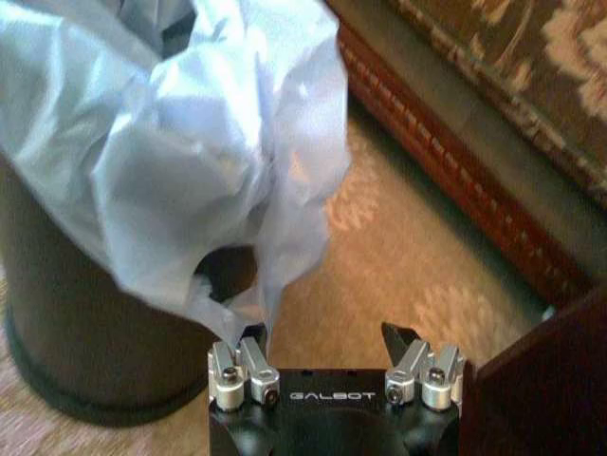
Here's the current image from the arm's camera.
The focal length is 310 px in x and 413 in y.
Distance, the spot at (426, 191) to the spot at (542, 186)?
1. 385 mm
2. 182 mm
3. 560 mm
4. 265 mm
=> 4
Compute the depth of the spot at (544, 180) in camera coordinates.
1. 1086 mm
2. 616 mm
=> 2
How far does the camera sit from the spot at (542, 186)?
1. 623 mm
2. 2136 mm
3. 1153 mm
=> 1
